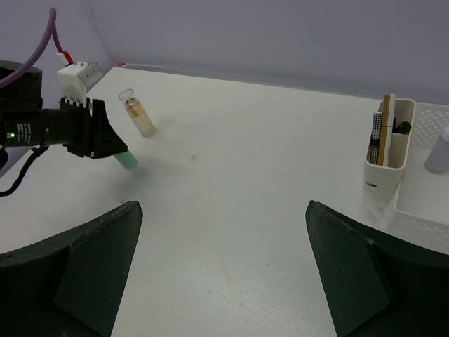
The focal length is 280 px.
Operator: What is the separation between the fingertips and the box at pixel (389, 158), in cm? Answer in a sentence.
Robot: The separation between the fingertips and the box at pixel (389, 158) measures 31.6 centimetres.
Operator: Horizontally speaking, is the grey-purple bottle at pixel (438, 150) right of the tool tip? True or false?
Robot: true
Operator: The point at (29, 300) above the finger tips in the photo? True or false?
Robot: False.
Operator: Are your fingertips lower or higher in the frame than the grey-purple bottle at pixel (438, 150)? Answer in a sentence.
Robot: The fingertips are lower in the frame.
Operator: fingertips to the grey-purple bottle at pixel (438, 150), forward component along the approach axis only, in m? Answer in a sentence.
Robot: To be level with the grey-purple bottle at pixel (438, 150), the gripper must still advance 0.212 metres.
